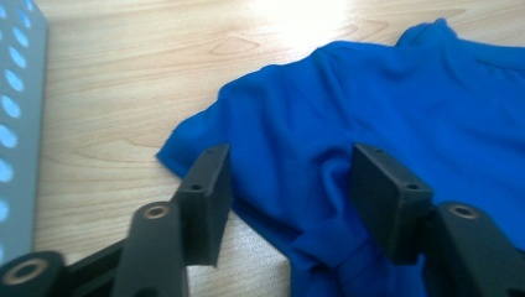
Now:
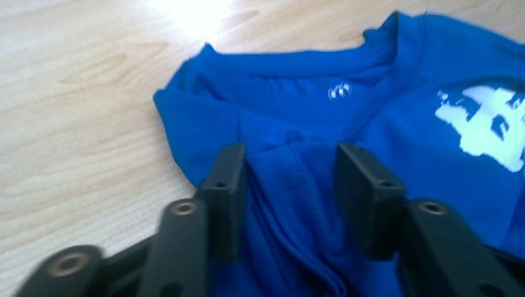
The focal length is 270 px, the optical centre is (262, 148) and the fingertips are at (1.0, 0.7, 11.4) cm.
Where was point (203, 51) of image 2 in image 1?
[437, 23]
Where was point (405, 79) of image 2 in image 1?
out of view
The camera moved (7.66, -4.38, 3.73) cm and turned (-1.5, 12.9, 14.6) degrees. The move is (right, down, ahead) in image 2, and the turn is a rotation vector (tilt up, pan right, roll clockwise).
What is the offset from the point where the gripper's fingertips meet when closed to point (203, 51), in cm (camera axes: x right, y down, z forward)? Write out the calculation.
Match in image 1: (437, 23)
Lens distortion: small
Corrected for the turn = (437, 23) rotated by (1.5, -12.9, -14.6) degrees = (329, -3)
Shift in x = 329 - 203 = 126 px
Pixels from centre = 329 - 262 = 67 px
Depth = (focal length × move right - pixels from centre × move ahead) / shift = (270 × 7.66 - 67 × 3.73) / 126 = (2068.2 - 249.91) / 126 = 1818.29 / 126 = 14.4 cm
Right of the camera = (x - centre x) × depth / focal length = (203 - 262) × 14.4 / 270 = -3.1 cm
Down from the camera = (y - centre y) × depth / focal length = (51 - 148) × 14.4 / 270 = -5.2 cm
Offset = (right, down, depth) - fingertips = (-3.1, -5.2, 14.4) - (1.0, 0.7, 11.4) = (-4.1, -5.9, 3.0) cm
Between the fingers? no
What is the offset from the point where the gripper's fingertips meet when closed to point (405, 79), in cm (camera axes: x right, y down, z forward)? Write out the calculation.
Match in image 1: out of view, so can't triangulate
Estimated depth ≈ 15.7 cm
Right of the camera = (x - centre x) × depth / focal length = (405 - 262) × 15.7 / 270 = 8.3 cm
Down from the camera = (y - centre y) × depth / focal length = (79 - 148) × 15.7 / 270 = -4.0 cm
Offset = (right, down, depth) - fingertips = (8.3, -4.0, 15.7) - (1.0, 0.7, 11.4) = (7.3, -4.7, 4.3) cm
Between the fingers? no
